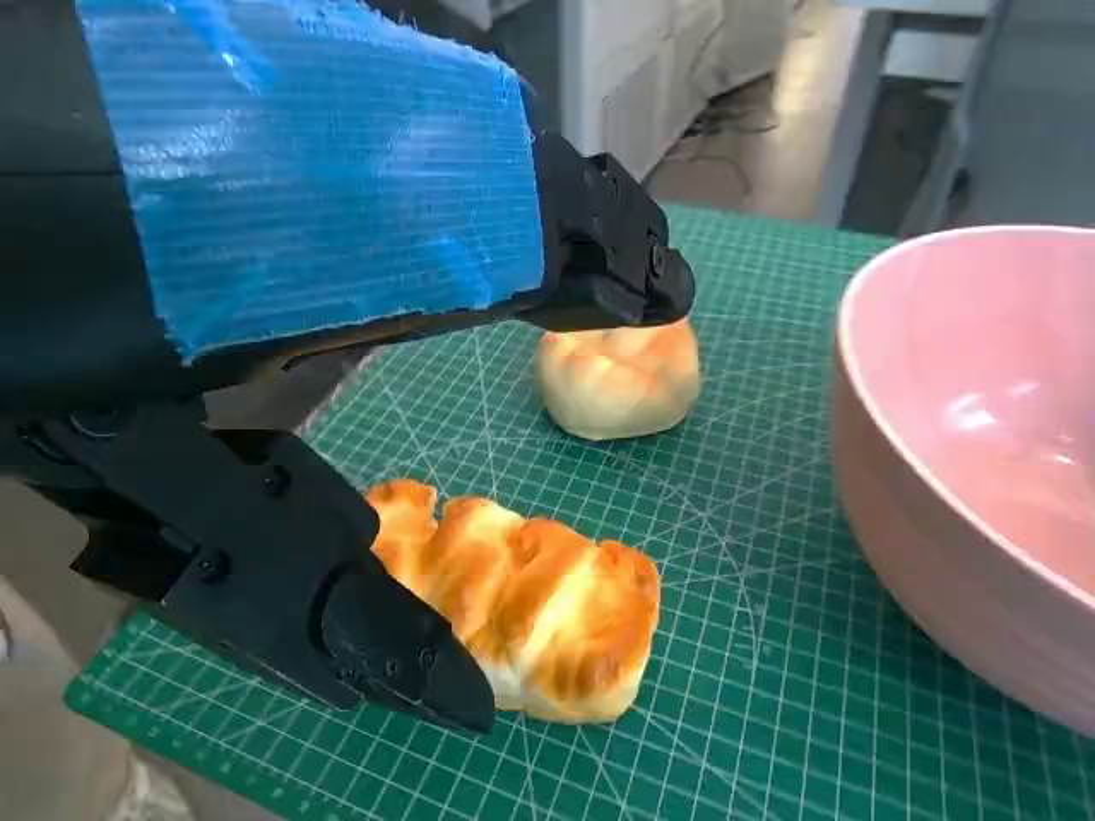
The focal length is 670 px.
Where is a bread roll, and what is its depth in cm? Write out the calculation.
Pixel: (621, 383)
Endpoints: (541, 389), (698, 374)
Size in the image = sqrt((698 - 541)^2 + (389 - 374)^2) = 158 px
True size ≈ 7.0 cm
Distance = focal length * true size / size in the image = 670 * 7.0 / 158 = 29.7 cm
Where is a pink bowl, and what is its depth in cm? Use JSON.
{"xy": [964, 392], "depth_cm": 28.6}
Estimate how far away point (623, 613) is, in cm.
19.2
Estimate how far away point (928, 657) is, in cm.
22.6
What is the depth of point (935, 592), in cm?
18.1
